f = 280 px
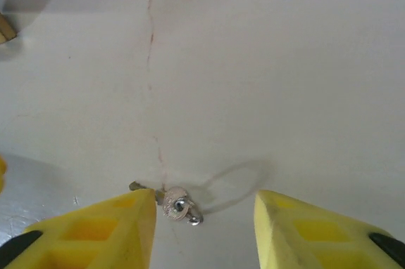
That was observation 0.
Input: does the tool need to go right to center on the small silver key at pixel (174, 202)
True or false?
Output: false
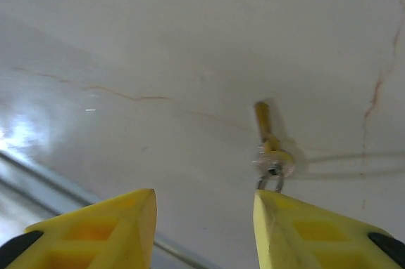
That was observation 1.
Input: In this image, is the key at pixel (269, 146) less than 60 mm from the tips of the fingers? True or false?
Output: true
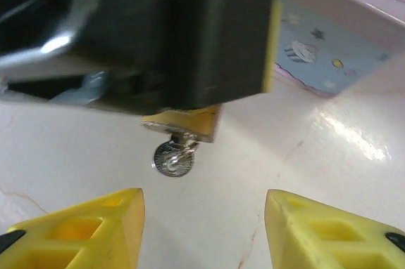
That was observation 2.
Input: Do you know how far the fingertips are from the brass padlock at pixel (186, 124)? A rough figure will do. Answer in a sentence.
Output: The gap is 29 mm.
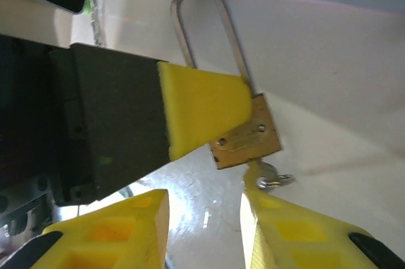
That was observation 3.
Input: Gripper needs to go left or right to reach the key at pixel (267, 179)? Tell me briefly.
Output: Confirmed: right.
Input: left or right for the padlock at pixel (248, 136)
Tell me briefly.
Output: Right, that's it.
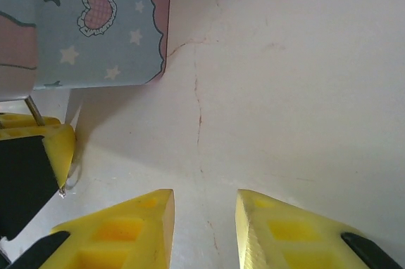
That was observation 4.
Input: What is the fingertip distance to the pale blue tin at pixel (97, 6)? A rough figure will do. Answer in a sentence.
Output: The gap is 80 mm.
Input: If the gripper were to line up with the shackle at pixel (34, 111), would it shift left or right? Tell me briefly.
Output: The shackle at pixel (34, 111)? left.
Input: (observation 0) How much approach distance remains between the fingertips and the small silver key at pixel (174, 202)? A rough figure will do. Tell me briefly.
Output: Something like 30 mm.
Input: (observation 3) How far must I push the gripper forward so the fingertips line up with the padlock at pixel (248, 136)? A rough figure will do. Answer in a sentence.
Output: That'd be 27 mm.
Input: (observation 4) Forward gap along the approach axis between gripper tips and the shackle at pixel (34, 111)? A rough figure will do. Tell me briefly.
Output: Roughly 88 mm.
